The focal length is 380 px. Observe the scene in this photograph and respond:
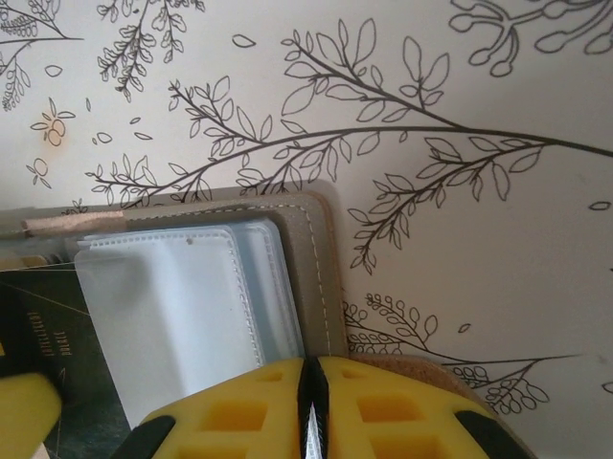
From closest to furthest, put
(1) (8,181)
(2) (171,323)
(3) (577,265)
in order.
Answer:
(3) (577,265)
(2) (171,323)
(1) (8,181)

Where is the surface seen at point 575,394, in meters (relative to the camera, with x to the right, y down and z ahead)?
(0.054, 0.034, 0.075)

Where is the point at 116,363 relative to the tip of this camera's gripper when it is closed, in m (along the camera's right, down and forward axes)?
(-0.057, 0.003, 0.014)

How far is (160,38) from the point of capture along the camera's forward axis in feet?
0.289

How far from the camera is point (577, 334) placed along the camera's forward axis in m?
0.072

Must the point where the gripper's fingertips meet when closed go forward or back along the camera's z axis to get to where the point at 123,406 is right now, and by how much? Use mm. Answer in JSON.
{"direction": "forward", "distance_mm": 18}

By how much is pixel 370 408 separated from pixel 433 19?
0.241ft

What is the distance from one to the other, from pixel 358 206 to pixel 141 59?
6.5 cm

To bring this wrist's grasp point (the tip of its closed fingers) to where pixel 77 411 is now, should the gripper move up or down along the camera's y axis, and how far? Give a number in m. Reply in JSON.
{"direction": "down", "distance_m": 0.021}

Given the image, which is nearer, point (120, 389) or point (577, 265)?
point (577, 265)

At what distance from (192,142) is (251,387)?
0.193 feet

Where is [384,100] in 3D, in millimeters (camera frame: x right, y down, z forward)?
(15, -25, 73)

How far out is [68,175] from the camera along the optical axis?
112mm

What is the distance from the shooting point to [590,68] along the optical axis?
0.198 ft

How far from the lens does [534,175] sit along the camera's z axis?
67 millimetres

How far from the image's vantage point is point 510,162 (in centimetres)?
6.8

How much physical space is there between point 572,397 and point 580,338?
0.044 ft

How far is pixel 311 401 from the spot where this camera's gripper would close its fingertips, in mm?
7

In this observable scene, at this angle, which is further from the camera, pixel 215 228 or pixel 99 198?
pixel 99 198

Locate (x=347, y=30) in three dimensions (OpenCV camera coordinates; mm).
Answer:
(7, -39, 72)

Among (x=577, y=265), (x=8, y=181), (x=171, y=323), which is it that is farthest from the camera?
(x=8, y=181)

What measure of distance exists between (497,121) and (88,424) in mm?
140

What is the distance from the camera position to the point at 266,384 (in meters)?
0.074

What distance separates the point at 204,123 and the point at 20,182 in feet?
0.253

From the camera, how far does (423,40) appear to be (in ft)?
0.223

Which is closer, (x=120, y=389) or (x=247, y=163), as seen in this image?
(x=247, y=163)

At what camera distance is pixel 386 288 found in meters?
0.084
